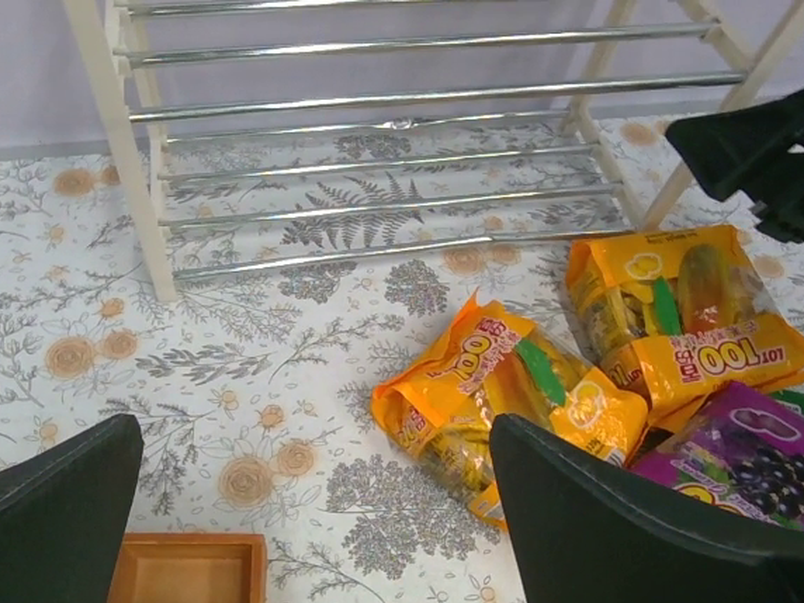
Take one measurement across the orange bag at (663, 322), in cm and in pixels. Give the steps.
True span ≈ 14.0 cm
Edge pixels: (595, 349), (760, 284)
Apparent span = √((760 − 595)² + (349 − 284)²) = 177 px
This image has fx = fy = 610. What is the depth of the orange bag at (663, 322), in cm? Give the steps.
Distance from the camera = focal length × true span / apparent span = 610 × 14.0 / 177 = 48.2 cm
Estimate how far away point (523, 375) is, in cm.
42.3
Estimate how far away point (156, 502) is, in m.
0.433
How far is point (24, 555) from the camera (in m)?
0.089
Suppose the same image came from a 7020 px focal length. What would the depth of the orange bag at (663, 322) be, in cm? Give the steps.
Distance from the camera = focal length × true span / apparent span = 7020 × 14.0 / 177 = 555.3 cm
